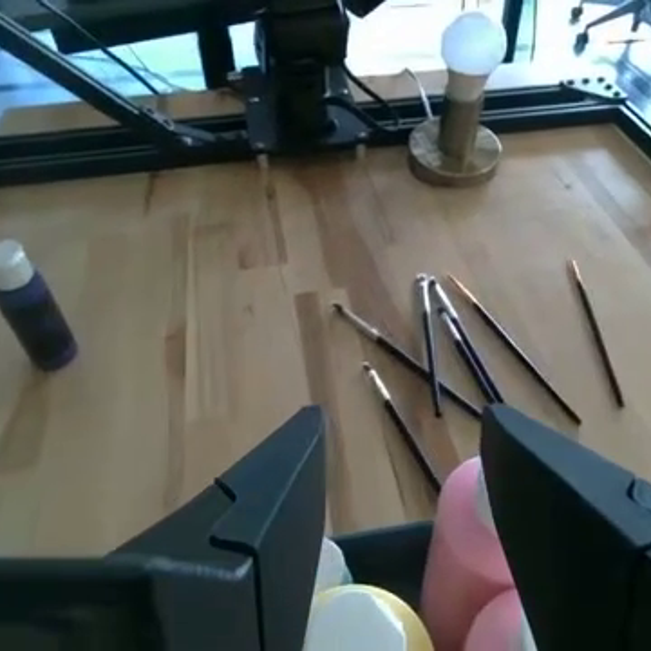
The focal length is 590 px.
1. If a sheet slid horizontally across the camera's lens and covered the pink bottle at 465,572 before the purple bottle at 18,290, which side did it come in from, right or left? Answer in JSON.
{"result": "right"}
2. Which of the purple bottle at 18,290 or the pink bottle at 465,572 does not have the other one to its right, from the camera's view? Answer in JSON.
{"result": "the pink bottle"}
